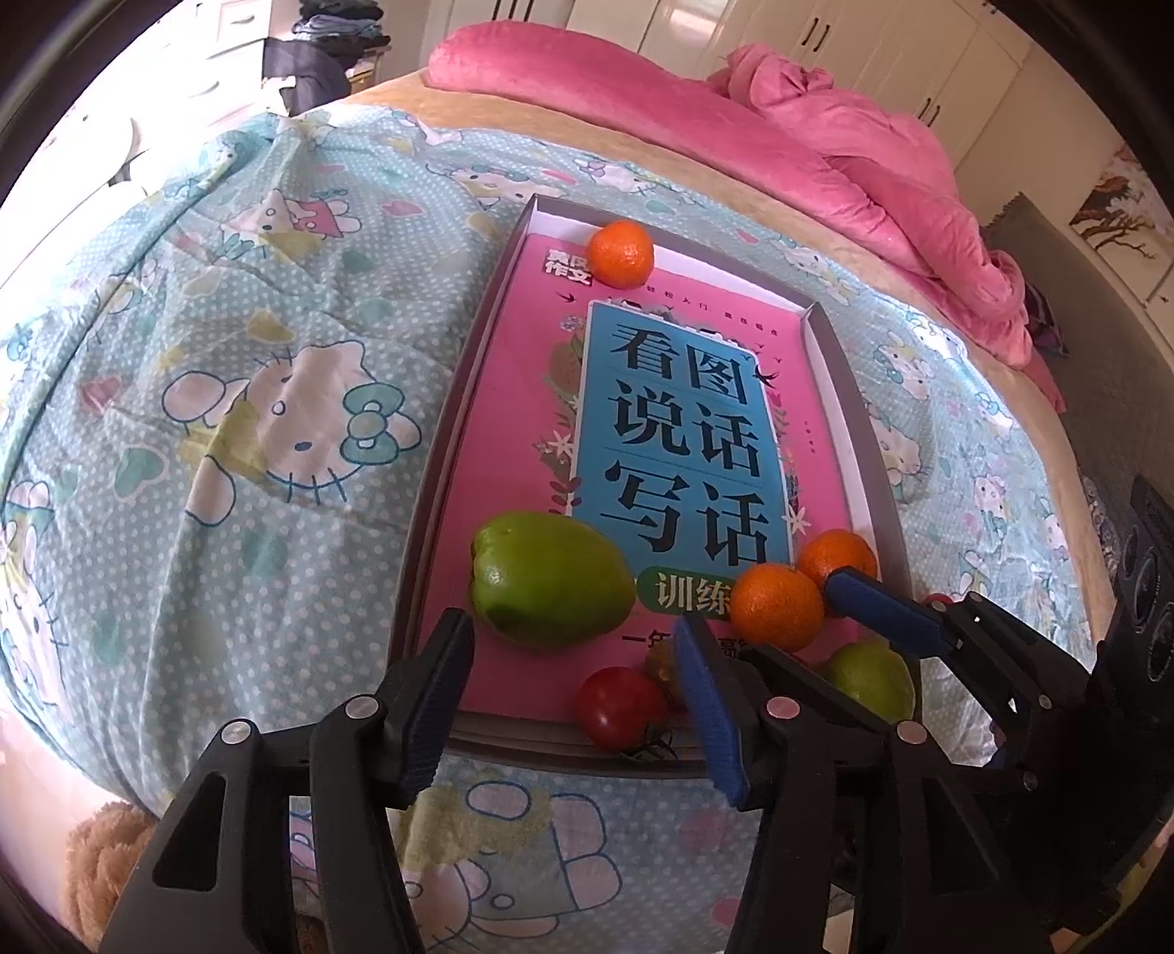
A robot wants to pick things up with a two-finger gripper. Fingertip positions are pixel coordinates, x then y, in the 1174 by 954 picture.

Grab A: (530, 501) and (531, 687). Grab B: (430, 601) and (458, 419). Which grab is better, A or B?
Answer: A

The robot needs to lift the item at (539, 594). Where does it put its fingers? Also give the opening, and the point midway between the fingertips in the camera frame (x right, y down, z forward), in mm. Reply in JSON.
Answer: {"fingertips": [[545, 508], [548, 681]], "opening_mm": 63, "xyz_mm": [-11, 30, 152]}

